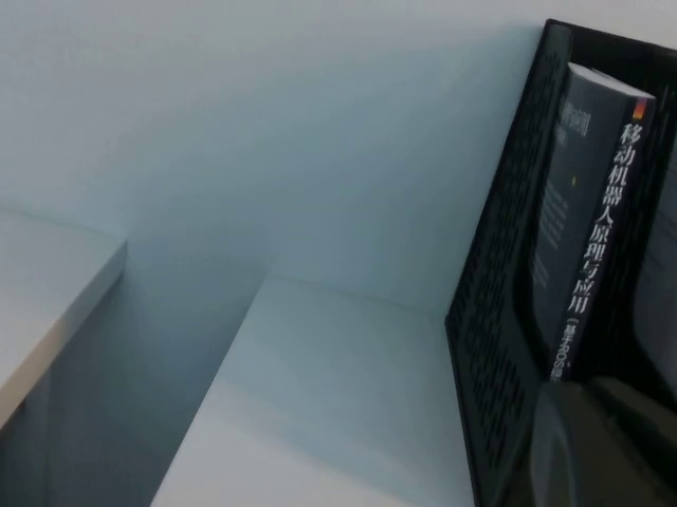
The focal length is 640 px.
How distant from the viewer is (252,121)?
1.928 ft

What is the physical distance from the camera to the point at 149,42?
0.569 meters

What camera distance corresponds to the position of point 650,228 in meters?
0.458

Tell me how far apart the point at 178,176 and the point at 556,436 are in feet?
1.867

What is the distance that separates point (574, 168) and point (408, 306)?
0.983ft

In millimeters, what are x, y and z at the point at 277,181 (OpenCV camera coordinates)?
(-54, -78, 610)

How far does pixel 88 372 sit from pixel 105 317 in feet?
0.259

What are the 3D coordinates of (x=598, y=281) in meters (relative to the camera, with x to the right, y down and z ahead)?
(0.145, 0.011, 0.354)

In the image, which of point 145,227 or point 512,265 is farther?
point 145,227

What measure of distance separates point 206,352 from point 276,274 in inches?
5.10

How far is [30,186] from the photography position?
0.651 meters

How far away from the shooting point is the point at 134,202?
0.643 m

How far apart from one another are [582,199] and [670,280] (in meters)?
0.111

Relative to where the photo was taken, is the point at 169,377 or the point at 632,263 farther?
the point at 169,377

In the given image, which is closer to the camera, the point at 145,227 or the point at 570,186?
the point at 570,186

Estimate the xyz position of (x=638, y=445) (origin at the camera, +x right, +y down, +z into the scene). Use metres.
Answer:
(0.042, 0.025, 0.089)

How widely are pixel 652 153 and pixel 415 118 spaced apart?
0.637 feet

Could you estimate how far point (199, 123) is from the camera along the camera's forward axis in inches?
23.46

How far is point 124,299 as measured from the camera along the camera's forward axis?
0.691 m

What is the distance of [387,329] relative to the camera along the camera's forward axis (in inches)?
24.31

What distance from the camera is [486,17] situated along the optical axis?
1.724ft
